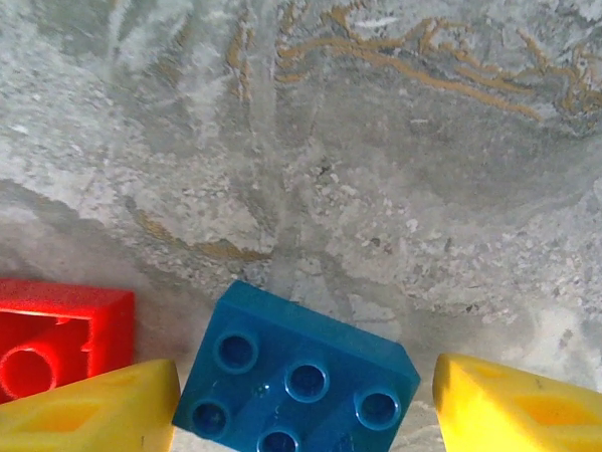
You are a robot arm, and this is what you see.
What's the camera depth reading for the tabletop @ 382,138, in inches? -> 3.9 inches
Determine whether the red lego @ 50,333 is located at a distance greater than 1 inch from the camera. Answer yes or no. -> Yes
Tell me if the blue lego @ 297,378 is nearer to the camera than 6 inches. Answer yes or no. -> Yes
